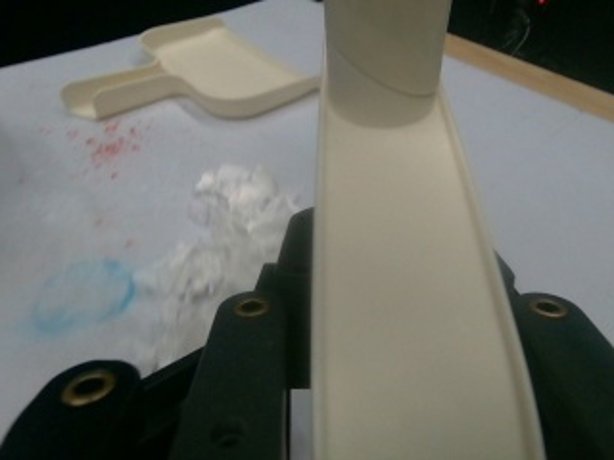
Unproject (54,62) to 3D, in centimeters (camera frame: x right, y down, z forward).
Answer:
(-23.4, -15.7, 40.8)

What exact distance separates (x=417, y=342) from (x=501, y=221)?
0.21 meters

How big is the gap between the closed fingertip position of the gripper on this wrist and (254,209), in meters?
0.15

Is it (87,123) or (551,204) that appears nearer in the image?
(551,204)

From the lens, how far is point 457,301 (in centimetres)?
7.2

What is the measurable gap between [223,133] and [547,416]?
0.30 meters

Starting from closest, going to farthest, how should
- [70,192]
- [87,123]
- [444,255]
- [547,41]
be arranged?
1. [444,255]
2. [70,192]
3. [87,123]
4. [547,41]

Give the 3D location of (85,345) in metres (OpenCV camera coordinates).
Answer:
(-0.103, 0.054, 0.203)

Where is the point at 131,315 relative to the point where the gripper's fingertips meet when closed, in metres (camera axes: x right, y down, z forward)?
(-0.105, 0.034, 0.103)

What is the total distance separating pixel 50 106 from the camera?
0.35 metres

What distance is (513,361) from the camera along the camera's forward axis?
0.06 metres

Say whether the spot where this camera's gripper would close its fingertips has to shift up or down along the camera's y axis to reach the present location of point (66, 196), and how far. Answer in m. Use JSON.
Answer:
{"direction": "up", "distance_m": 0.030}

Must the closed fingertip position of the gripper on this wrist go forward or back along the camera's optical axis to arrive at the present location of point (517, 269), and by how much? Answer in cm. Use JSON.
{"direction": "forward", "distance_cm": 11.4}

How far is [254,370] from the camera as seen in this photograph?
0.06 m

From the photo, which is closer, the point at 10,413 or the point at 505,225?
the point at 10,413

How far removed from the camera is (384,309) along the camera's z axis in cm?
7.3

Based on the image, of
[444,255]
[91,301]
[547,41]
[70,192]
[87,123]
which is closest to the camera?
[444,255]

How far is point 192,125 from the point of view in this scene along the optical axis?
0.33m

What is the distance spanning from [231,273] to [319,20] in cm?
37.3

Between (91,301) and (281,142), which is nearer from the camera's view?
(91,301)

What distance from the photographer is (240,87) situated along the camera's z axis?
1.217 feet

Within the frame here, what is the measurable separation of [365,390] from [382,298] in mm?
17

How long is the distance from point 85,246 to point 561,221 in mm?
287

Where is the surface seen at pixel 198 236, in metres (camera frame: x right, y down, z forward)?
(-0.063, 0.004, 0.249)

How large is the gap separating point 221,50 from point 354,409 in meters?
0.42

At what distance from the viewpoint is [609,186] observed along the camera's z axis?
274 mm

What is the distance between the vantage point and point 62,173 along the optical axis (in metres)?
0.29
